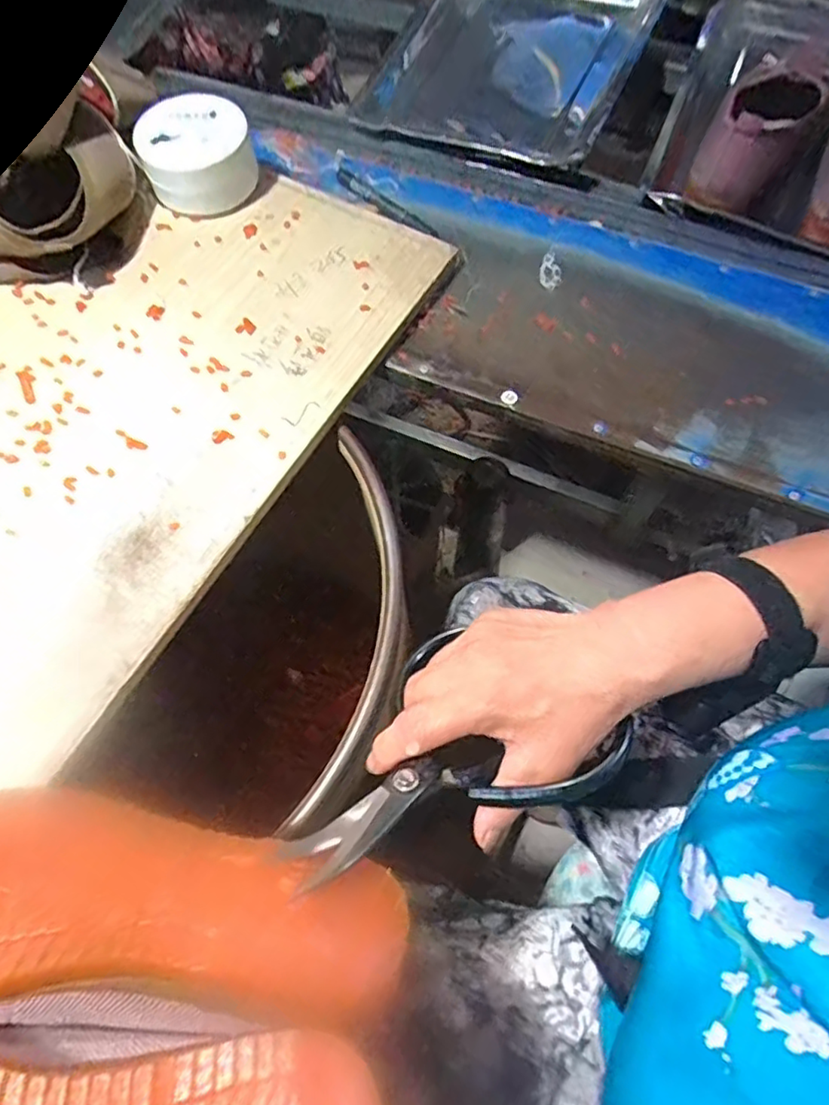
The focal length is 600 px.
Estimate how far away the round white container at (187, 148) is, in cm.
57.8
